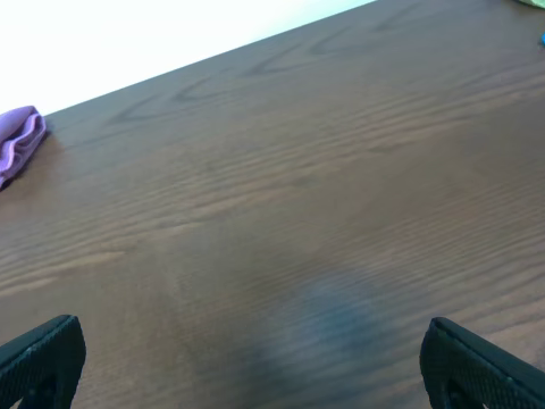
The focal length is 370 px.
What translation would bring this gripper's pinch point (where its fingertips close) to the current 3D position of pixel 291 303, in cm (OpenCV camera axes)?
(2.0, 3.4, 15.9)

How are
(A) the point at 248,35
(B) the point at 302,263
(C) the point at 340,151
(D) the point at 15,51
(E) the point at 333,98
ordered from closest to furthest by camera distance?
(B) the point at 302,263 < (C) the point at 340,151 < (E) the point at 333,98 < (D) the point at 15,51 < (A) the point at 248,35

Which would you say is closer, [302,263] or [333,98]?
[302,263]

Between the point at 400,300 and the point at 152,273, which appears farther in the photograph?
the point at 152,273

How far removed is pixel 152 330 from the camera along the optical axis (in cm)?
25.7

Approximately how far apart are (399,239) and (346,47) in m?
0.342

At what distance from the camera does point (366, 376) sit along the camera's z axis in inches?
8.42

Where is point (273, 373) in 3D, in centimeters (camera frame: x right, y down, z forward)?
(0.0, 10.2, 22.3)

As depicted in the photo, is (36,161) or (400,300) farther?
(36,161)

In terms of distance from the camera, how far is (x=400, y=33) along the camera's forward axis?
0.517m

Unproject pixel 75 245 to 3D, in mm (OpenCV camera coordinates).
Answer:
(-183, 38, 330)

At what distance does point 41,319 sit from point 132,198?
13.6 centimetres

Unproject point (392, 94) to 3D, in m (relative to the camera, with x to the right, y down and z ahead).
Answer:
(0.131, -0.120, 0.413)

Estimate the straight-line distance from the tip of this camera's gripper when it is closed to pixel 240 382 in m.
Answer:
0.148

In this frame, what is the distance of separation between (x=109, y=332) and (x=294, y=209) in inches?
6.79

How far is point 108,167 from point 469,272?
0.366m

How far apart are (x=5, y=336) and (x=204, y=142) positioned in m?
0.258

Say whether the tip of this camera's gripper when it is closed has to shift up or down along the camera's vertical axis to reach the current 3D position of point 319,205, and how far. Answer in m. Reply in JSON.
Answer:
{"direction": "up", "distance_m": 0.034}

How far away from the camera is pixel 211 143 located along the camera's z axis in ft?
1.336

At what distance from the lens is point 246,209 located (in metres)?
0.325

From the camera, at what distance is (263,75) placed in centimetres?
50.1

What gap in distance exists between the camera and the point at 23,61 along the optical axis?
0.491 metres

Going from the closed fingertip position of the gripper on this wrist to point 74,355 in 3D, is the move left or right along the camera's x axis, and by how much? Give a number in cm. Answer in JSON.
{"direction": "left", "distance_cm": 4.3}

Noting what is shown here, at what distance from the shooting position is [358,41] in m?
0.524

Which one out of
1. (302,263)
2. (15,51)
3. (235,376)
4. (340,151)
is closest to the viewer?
(235,376)

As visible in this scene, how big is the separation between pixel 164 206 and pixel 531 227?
296mm

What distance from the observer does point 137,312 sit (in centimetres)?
26.8
